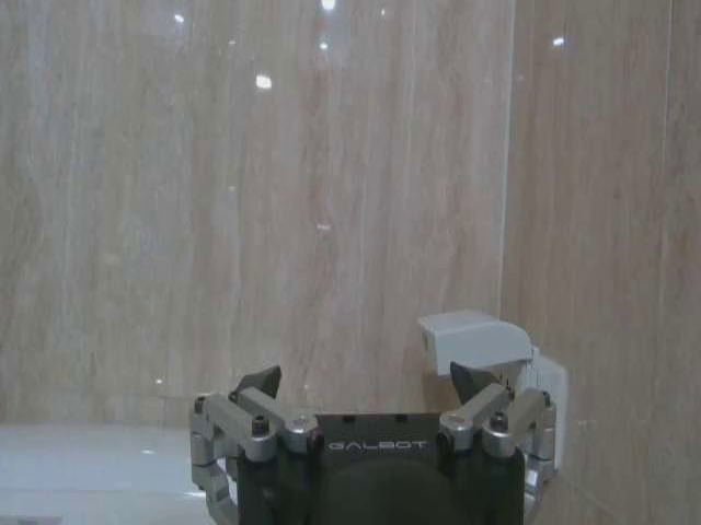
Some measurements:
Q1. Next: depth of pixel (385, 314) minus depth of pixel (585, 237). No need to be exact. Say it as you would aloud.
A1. Fourteen centimetres

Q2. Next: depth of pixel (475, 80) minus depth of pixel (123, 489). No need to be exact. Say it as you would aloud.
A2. Twenty-six centimetres

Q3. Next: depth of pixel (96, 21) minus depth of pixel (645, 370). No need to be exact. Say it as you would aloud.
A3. Nineteen centimetres

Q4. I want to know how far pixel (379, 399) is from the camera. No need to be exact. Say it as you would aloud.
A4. Fifty-one centimetres

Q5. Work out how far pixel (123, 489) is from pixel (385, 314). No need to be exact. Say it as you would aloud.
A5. Thirty-four centimetres

